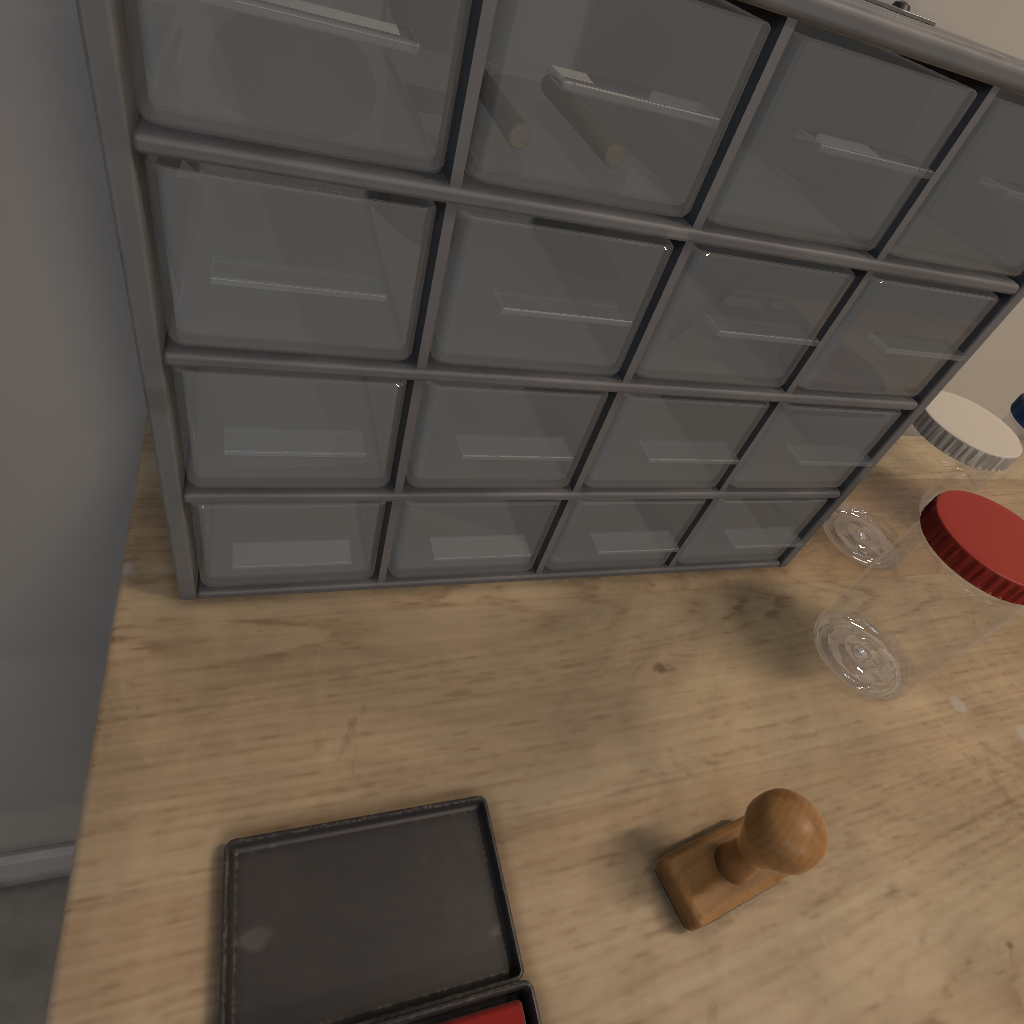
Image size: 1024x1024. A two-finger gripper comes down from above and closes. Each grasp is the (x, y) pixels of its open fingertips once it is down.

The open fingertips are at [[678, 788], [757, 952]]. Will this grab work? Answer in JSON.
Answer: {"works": false, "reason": "slips"}

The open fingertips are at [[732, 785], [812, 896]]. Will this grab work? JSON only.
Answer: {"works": true}

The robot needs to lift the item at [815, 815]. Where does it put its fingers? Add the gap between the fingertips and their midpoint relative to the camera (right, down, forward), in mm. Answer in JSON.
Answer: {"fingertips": [[721, 785], [801, 913]], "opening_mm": 53, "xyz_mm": [104, 141, 272]}

